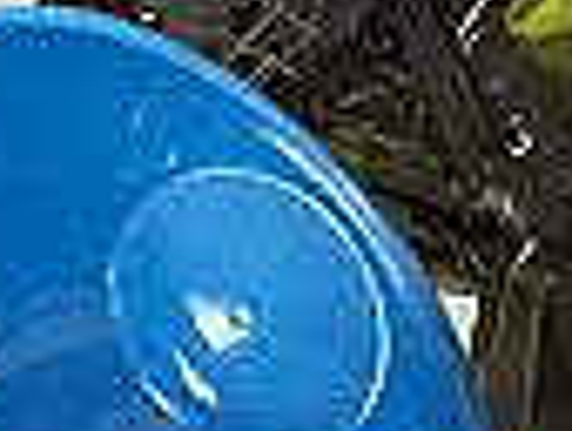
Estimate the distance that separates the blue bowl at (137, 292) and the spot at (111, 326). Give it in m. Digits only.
0.016
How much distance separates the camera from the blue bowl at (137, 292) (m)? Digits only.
0.211
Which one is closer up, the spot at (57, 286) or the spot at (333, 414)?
spot at (333, 414)
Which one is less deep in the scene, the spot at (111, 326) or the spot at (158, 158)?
spot at (158, 158)
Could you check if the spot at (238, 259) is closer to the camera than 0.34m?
yes
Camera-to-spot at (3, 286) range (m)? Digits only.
0.203
